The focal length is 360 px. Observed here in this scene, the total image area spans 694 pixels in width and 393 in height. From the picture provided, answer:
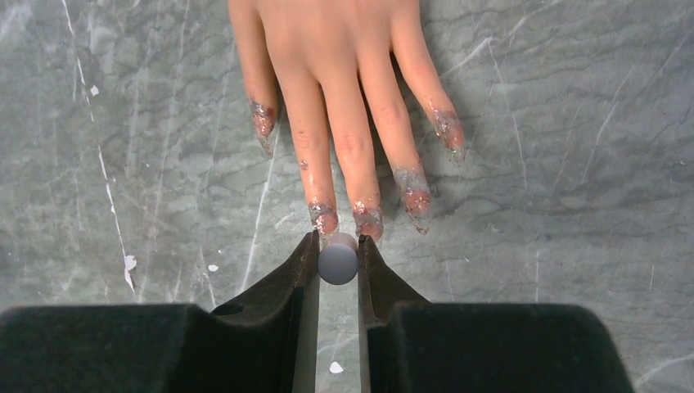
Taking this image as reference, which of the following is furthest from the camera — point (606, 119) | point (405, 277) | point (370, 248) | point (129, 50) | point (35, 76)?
point (35, 76)

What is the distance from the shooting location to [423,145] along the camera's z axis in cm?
17.5

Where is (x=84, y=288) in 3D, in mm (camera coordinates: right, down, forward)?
(-231, 80, 301)

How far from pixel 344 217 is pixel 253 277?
0.270 ft

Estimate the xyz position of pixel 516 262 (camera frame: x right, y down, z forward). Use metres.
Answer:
(0.081, 0.033, 0.175)

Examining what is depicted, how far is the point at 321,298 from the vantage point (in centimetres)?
22.1

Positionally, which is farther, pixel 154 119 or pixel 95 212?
pixel 95 212

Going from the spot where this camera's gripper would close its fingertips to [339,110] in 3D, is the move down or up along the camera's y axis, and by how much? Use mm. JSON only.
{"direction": "up", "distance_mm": 57}

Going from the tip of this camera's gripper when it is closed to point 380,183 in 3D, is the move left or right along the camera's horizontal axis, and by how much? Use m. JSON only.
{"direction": "right", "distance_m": 0.020}

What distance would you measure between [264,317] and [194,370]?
23 mm

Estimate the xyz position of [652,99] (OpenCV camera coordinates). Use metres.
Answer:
(0.120, -0.038, 0.140)

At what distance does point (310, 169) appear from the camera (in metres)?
0.17

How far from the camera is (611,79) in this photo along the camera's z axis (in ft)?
0.47

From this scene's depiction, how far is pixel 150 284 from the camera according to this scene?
271 mm

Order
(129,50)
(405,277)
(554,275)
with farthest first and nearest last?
1. (129,50)
2. (405,277)
3. (554,275)

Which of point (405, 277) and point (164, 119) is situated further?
point (164, 119)

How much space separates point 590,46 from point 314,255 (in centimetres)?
13.7

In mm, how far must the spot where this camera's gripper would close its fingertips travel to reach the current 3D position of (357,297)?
77

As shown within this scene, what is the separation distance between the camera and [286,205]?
21.0 centimetres

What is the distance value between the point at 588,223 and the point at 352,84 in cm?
12.4

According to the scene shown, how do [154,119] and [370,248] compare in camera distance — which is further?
[154,119]

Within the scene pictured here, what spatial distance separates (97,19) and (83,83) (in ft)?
0.15

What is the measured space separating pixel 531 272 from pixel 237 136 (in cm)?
17.5

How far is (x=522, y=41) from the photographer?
0.491 feet

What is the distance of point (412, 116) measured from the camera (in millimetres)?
173

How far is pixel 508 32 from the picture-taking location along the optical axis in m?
0.15

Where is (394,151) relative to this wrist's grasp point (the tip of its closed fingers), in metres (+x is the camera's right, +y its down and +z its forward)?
(0.024, -0.039, 0.012)
